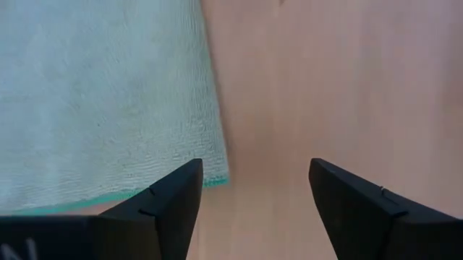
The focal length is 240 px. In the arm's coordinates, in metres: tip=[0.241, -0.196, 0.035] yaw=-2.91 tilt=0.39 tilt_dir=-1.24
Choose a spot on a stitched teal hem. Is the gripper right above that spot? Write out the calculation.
Stitched teal hem: pixel (213, 181)
Spot straight below the gripper: (252, 164)
Error right in the picture ~ -0.025 m
Error up in the picture ~ -0.011 m
Picture right, in the arm's axes = (cos(yaw), sin(yaw)) = (cos(-2.91), sin(-2.91)) = (-0.973, -0.230)
Picture up, in the arm's axes = (-sin(yaw), cos(yaw)) = (0.230, -0.973)
Move = error right * picture right + error up * picture up = -0.025 * (-0.973, -0.230) + (-0.011) * (0.230, -0.973) = (0.022, 0.016) m
New position = tip + move = (0.241, -0.196) + (0.022, 0.016) = (0.263, -0.180) m
Distance to move = sqrt(0.022**2 + 0.016**2) = 0.027 m
Lined up (within 0.02 m)? 0.027 >= 0.02, so no
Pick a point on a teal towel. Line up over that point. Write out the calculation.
Teal towel: pixel (110, 118)
Spot straight below the gripper: (252, 164)
Error right in the picture ~ -0.095 m
Error up in the picture ~ 0.031 m
Picture right, in the arm's axes = (cos(yaw), sin(yaw)) = (cos(-2.91), sin(-2.91)) = (-0.973, -0.230)
Picture up, in the arm's axes = (-sin(yaw), cos(yaw)) = (0.230, -0.973)
Move = error right * picture right + error up * picture up = -0.095 * (-0.973, -0.230) + 0.031 * (0.230, -0.973) = (0.100, -0.008) m
New position = tip + move = (0.241, -0.196) + (0.100, -0.008) = (0.341, -0.204) m
Distance to move = sqrt(0.100**2 + (-0.008)**2) = 0.100 m
Already lined up (within 0.02 m)? 0.100 >= 0.02, so no
